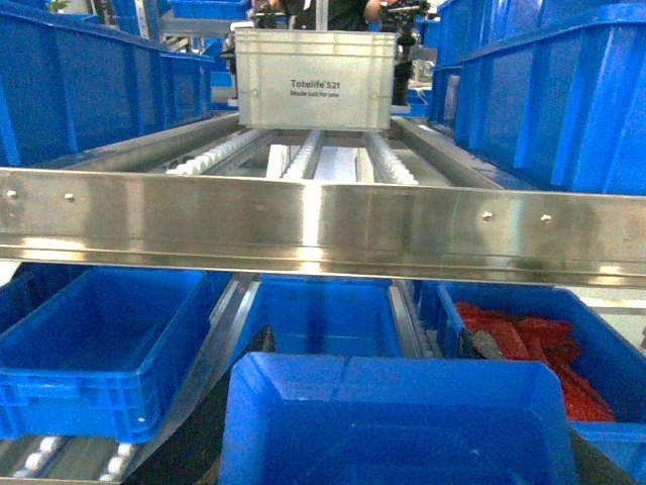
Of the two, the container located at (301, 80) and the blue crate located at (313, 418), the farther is the container.
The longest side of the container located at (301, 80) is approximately 0.37m.
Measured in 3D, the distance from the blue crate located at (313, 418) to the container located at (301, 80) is 1.02m.
